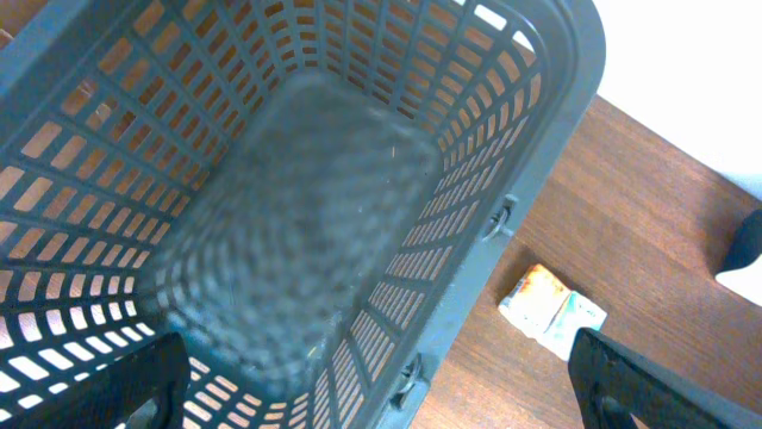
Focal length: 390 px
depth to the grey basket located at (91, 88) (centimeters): 27.0
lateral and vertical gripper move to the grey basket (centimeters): 20.6 to the left; 3.4 up
